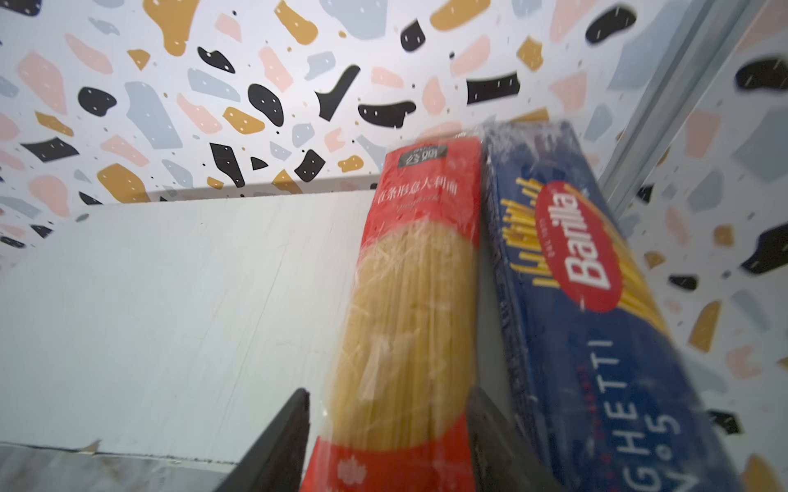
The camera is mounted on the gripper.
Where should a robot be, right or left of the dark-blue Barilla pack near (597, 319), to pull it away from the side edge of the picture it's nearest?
left

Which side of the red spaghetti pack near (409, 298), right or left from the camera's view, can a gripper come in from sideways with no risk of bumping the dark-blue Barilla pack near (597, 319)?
left

